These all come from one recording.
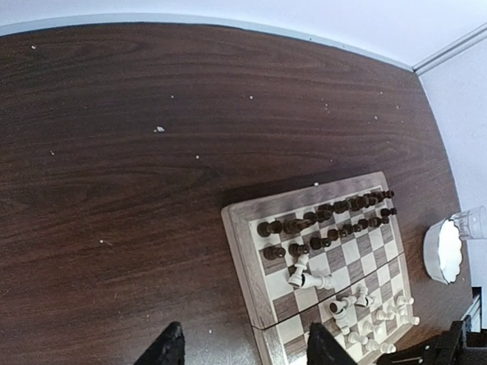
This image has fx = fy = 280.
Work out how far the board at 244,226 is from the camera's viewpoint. 29.7 cm
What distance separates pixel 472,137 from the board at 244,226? 73.3 cm
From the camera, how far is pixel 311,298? 30.9 cm
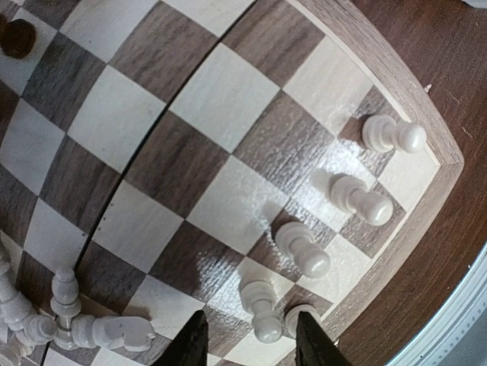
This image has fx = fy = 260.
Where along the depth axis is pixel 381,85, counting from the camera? 9.6 cm
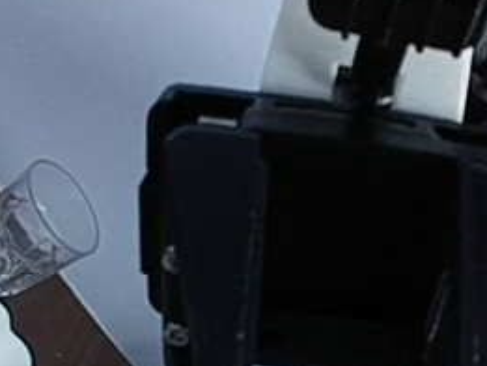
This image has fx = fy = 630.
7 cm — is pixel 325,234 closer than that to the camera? no
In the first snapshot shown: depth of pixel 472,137 59.2 cm
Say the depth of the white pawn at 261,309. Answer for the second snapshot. 9.1 cm
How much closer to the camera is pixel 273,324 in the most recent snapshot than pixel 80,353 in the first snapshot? 5.5 cm
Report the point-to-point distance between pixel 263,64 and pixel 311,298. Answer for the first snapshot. 34.3 cm
